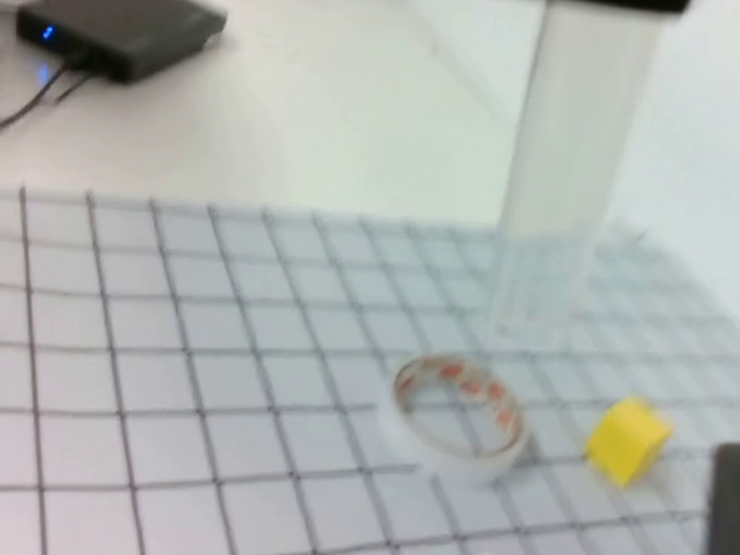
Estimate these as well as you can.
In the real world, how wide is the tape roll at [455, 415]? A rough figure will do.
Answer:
roughly 9cm
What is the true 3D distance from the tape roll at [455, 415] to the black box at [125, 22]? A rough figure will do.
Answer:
roughly 47cm
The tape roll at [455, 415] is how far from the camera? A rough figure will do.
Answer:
roughly 55cm
